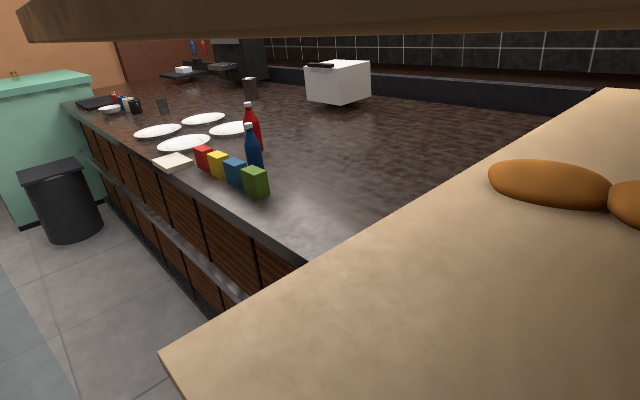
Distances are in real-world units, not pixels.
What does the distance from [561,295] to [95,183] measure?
4.28 meters

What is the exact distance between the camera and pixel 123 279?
273.6 centimetres

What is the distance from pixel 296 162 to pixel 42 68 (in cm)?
443.2

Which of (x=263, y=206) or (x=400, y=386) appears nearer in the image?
(x=400, y=386)

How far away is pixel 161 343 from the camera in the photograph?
2.15 meters

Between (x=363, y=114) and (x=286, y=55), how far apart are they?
3071 millimetres

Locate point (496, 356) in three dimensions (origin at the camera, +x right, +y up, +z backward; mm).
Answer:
(193, -171, -417)

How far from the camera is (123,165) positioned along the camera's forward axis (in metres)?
2.77

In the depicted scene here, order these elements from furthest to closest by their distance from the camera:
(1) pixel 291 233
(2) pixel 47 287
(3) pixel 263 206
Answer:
(2) pixel 47 287 → (3) pixel 263 206 → (1) pixel 291 233

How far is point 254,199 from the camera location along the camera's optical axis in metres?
1.28

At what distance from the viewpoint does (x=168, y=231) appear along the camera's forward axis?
81.33 inches

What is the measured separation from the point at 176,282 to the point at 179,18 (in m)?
2.77

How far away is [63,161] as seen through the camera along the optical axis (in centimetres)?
330.7

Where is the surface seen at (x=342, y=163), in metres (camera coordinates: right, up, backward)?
(0.088, 0.142, -1.487)

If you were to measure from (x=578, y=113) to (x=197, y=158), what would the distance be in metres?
1.35

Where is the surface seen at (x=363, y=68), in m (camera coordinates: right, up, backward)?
(0.245, 0.740, -2.144)

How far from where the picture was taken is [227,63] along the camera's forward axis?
3.21 m

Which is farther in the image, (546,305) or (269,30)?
(546,305)

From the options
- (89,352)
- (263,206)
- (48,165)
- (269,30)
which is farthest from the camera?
(48,165)

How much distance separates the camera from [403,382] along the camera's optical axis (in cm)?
40.0

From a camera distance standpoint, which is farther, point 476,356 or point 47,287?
point 47,287

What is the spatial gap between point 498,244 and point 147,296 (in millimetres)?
2478

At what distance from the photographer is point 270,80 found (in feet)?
10.96
